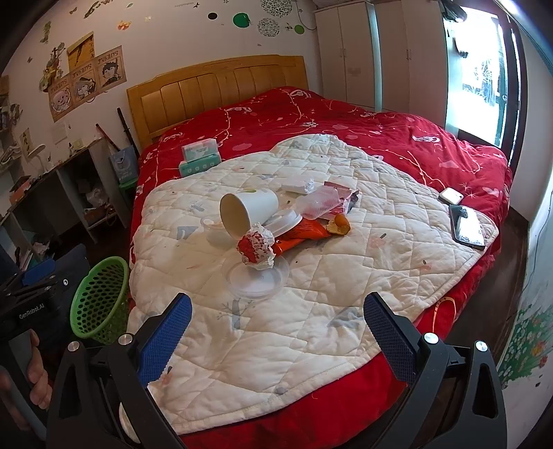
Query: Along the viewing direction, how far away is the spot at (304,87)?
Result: approximately 186.4 centimeters
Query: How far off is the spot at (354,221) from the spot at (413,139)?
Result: approximately 87.0 centimeters
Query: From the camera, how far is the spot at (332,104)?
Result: approximately 137.3 centimeters
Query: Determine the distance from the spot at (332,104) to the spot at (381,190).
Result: approximately 127.8 centimeters
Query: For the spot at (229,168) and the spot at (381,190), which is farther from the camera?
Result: the spot at (229,168)
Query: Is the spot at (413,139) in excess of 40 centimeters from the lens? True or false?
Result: true
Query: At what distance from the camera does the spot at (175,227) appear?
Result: approximately 40.9 centimeters
